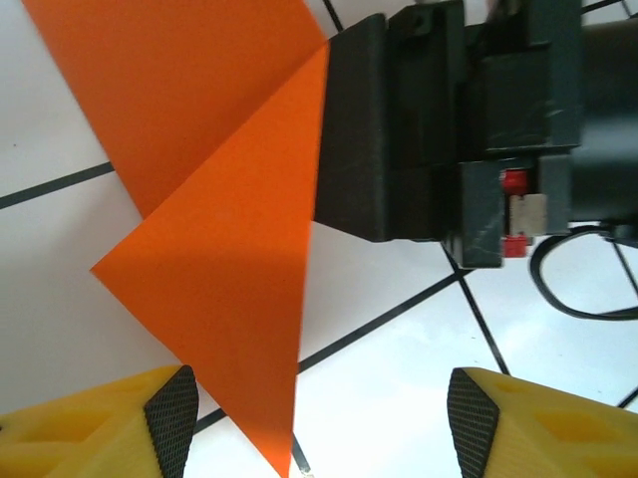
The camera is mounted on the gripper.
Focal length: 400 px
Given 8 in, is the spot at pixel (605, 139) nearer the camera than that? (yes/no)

yes

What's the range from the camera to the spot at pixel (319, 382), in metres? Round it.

around 0.16 m

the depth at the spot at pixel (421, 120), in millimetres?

around 104 mm

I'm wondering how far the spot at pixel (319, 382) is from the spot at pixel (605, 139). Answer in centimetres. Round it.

around 12 cm

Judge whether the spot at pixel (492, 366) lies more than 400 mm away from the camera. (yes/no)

no

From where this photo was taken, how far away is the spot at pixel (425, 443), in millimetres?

around 165 mm

